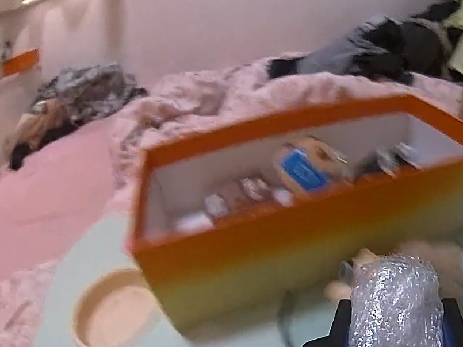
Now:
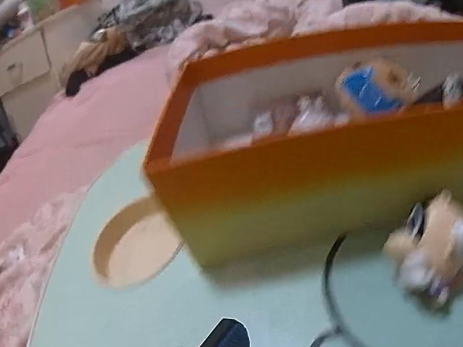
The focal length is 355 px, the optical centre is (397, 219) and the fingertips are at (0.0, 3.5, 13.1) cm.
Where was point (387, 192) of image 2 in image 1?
[324, 252]
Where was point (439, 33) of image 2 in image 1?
[357, 111]
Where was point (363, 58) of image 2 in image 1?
[294, 139]
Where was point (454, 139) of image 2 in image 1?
[374, 205]
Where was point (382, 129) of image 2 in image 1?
[319, 205]
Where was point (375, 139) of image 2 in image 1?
[314, 213]
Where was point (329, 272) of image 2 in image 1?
[282, 323]
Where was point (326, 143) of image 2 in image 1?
[276, 221]
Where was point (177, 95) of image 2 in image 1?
[143, 182]
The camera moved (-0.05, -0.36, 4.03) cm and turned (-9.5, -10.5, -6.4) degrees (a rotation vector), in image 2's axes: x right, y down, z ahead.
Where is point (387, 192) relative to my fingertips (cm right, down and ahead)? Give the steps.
Same point in image 1: (324, 252)
Lens distortion: small
Corrected for the turn = (324, 252) rotated by (9.5, 10.5, 6.4) degrees = (390, 188)
Shift in y = 188 − 192 = -4 px, too small to triangulate
Depth by eye ≈ 16.4 cm
Right of the camera = (x − centre x) × depth / focal length = (387 − 397) × 16.4 / 355 = -0.5 cm
Down from the camera = (y − centre y) × depth / focal length = (192 − 219) × 16.4 / 355 = -1.2 cm
From the fingertips = (right, down, depth) − fingertips = (-0.5, -1.2, 16.4) − (0.0, 3.5, 13.1) = (-0.5, -4.7, 3.3) cm
Between the fingers? no
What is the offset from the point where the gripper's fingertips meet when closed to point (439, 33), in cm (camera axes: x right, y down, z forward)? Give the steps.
Same point in image 1: (357, 111)
Lens distortion: too large to triangulate
Depth by eye ≈ 23.9 cm
Right of the camera ≈ 3.2 cm
Down from the camera ≈ -14.0 cm
From the fingertips = (right, down, depth) − fingertips = (3.2, -14.0, 23.9) − (0.0, 3.5, 13.1) = (3.2, -17.5, 10.8) cm
Between the fingers? no
